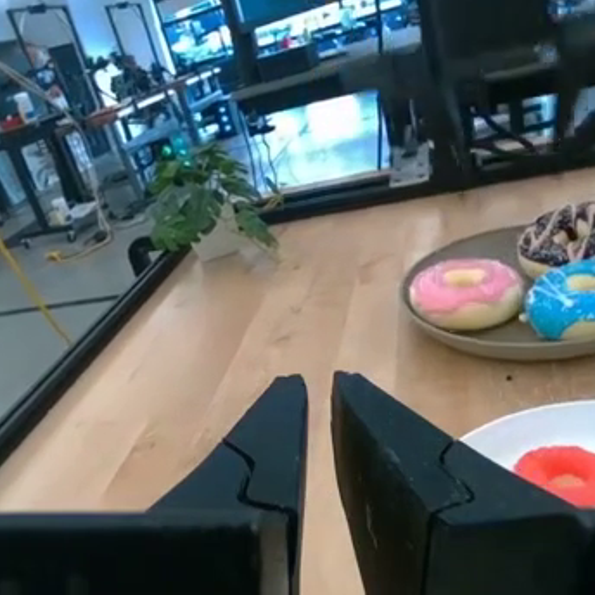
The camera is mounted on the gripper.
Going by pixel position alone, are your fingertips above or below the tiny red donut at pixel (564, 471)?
In the shot, the fingertips are above the tiny red donut at pixel (564, 471).

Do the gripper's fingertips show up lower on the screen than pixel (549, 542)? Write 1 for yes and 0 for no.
0.

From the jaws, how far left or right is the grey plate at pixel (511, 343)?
Roughly 6.5 in right for the grey plate at pixel (511, 343).

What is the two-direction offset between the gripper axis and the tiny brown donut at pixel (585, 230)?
In the gripper's own frame, pointing the fingers straight at the tiny brown donut at pixel (585, 230) calls for a shift of 9.8 in right and 2.1 in down.

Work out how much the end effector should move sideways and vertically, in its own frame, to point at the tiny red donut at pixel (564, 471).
To center the tiny red donut at pixel (564, 471) on the tool axis, the gripper moves 5.3 in right and 4.6 in down.

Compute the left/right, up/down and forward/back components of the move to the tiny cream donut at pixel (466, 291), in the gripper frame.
In the end effector's own frame, reaching the tiny cream donut at pixel (466, 291) takes a move of 5.6 in right, 3.5 in down and 11.6 in forward.

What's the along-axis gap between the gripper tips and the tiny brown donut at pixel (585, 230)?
Roughly 13.3 in ahead of the tips.

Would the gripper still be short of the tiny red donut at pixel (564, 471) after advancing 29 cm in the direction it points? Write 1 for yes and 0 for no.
0

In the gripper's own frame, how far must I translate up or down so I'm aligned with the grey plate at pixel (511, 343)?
The up/down move of the end effector in its own frame that lines it up with the grey plate at pixel (511, 343) is 4.5 in down.

